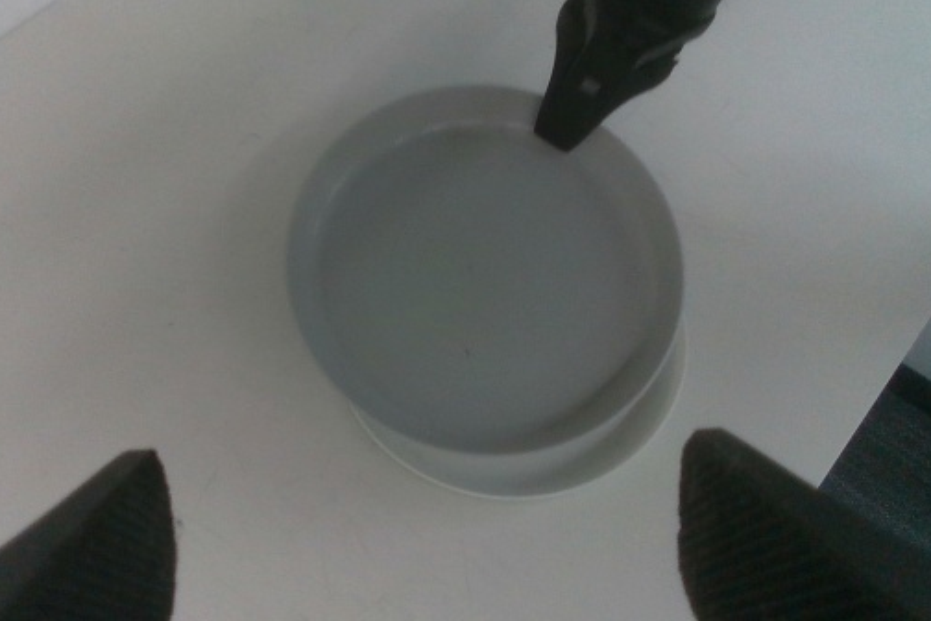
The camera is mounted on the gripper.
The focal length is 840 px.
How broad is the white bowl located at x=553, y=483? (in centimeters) 21.7 centimeters
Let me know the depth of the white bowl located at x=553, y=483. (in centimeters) 41.7 centimeters
